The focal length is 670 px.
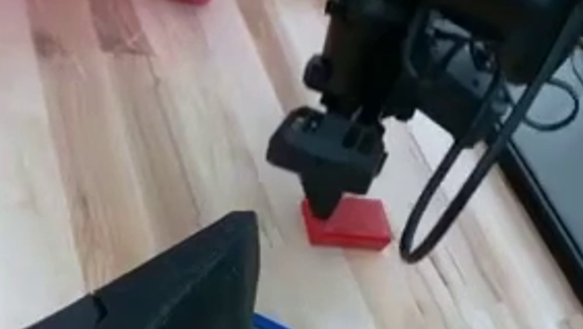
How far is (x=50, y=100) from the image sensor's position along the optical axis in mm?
428

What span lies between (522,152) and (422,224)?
7.03 inches

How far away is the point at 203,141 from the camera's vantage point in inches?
18.39

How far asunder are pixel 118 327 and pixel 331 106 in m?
0.319

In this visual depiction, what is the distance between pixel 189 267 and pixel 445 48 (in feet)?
1.026

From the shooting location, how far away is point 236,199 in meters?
0.448

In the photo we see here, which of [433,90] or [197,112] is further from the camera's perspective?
[197,112]

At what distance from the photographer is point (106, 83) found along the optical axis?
45.8 centimetres

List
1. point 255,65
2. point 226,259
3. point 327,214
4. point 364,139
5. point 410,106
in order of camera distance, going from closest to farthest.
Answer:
point 226,259, point 364,139, point 410,106, point 327,214, point 255,65

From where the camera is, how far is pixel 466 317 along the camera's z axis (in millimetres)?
480

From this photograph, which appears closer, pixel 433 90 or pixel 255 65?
pixel 433 90

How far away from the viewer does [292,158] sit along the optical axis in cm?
34.5

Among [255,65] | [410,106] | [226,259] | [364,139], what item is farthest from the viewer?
[255,65]

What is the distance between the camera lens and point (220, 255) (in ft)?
0.293

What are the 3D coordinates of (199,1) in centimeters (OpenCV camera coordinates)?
(-7.3, -13.4, 55.3)

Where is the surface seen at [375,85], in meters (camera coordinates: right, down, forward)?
(0.048, -0.045, 0.376)

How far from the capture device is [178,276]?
3.25 inches

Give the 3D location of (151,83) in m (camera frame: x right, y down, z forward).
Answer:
(-0.095, -0.057, 0.477)

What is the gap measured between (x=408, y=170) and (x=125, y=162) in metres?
0.237

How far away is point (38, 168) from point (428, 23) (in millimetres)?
233

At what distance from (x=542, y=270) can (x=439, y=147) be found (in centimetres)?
13.9

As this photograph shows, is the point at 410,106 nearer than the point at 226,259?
No

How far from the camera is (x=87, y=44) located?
1.550ft
